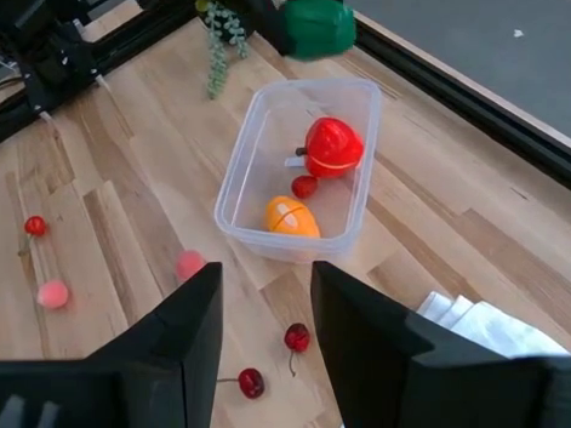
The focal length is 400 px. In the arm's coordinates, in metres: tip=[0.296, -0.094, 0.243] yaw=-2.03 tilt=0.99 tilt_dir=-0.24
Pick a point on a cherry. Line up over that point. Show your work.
Cherry: at (297, 335)
Going straight down, the gripper lands at: (349, 407)
Offset right in the image ≈ -0.033 m
Offset up in the image ≈ 0.056 m
Image right, in the arm's axes = (cos(yaw), sin(yaw)) = (cos(-2.03), sin(-2.03)) = (-0.443, -0.896)
Image up, in the arm's axes = (-sin(yaw), cos(yaw)) = (0.896, -0.443)
Move = offset right × image right + offset up × image up = -0.033 × (-0.443, -0.896) + 0.056 × (0.896, -0.443) = (0.065, 0.005) m
New position = tip + move = (0.296, -0.094) + (0.065, 0.005) = (0.361, -0.089) m
Distance to move = √(0.065² + 0.005²) = 0.065 m
Already lined up (within 0.02 m)? 0.065 ≥ 0.02, so no
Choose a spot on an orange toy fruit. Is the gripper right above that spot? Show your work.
Orange toy fruit: at (290, 220)
Going straight down, the gripper lands at: (349, 407)
Offset right in the image ≈ -0.027 m
Offset up in the image ≈ 0.153 m
Image right, in the arm's axes = (cos(yaw), sin(yaw)) = (cos(-2.03), sin(-2.03)) = (-0.443, -0.896)
Image up, in the arm's axes = (-sin(yaw), cos(yaw)) = (0.896, -0.443)
Move = offset right × image right + offset up × image up = -0.027 × (-0.443, -0.896) + 0.153 × (0.896, -0.443) = (0.149, -0.044) m
New position = tip + move = (0.296, -0.094) + (0.149, -0.044) = (0.445, -0.138) m
Distance to move = √(0.149² + (-0.044)²) = 0.155 m
Lined up (within 0.02 m)? 0.155 ≥ 0.02, so no
